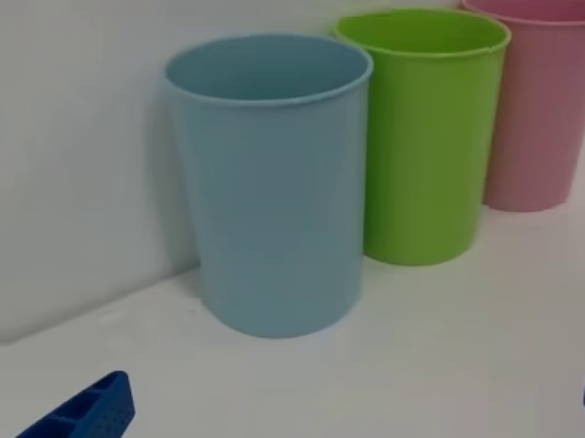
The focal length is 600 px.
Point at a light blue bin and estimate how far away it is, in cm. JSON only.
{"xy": [274, 156], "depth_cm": 43.2}
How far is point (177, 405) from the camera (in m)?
0.466
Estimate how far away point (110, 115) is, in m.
0.500
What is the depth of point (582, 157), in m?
0.834
